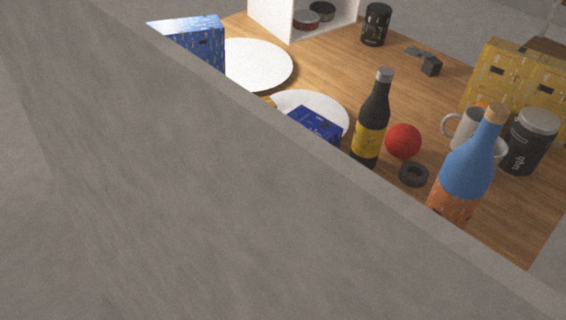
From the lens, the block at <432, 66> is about 1190 mm away.
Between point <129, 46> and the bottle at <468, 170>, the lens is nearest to point <129, 46>.
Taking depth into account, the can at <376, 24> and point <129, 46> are 925 mm apart.
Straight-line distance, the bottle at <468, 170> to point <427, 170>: 262 mm.
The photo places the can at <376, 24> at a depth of 1257 mm.
